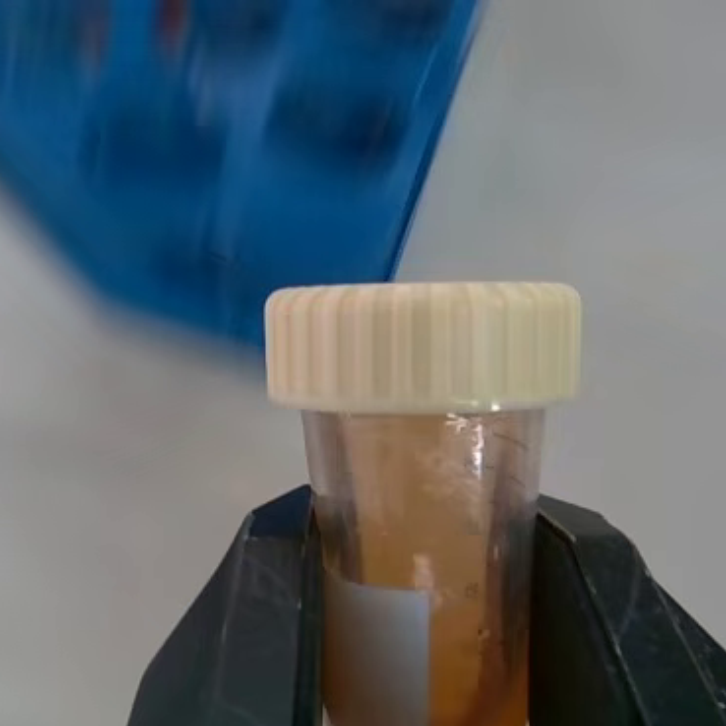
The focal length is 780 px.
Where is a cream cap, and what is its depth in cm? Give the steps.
Location: (445, 345)
Endpoints: (266, 348), (579, 348)
Size in the image = 579 − 266 = 313 px
Actual size ≈ 3.3 cm
Depth = focal length × actual size / size in the image = 780 × 3.3 / 313 = 8.2 cm
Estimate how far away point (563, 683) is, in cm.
7.7
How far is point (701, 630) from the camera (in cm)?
7.0
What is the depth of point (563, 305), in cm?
8.0
